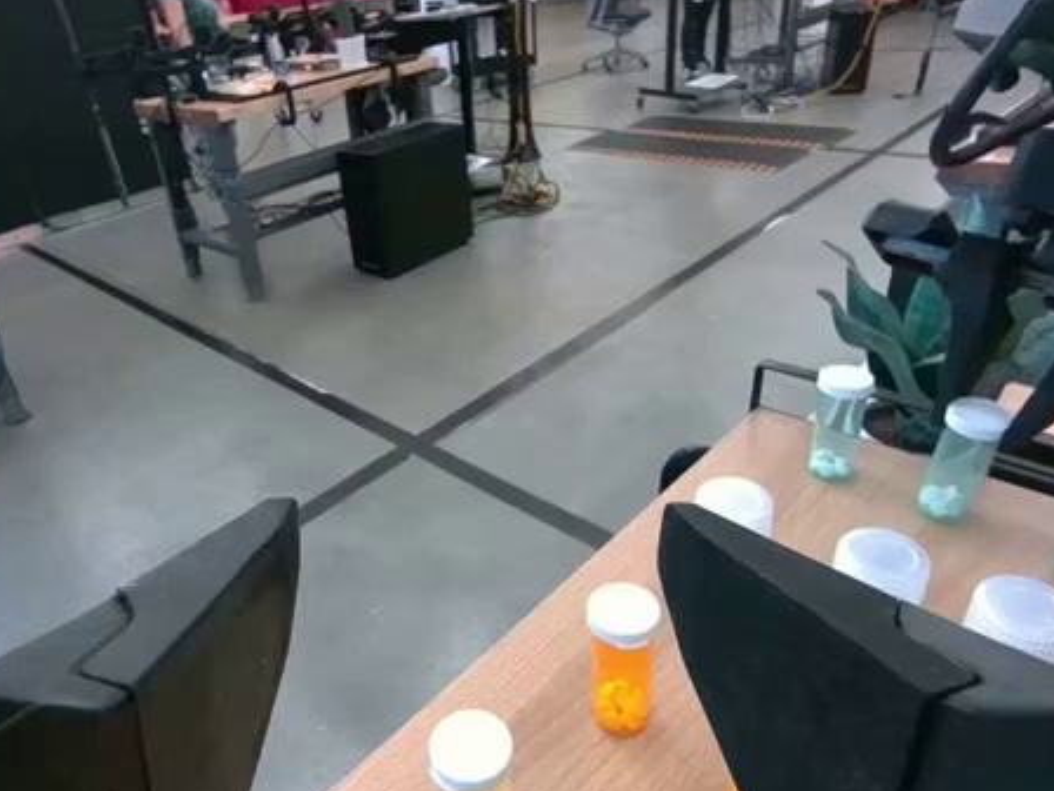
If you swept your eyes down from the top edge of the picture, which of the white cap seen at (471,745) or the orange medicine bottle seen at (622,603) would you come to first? the orange medicine bottle
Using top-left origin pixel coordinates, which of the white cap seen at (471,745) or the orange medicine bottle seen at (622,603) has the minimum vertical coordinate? the orange medicine bottle
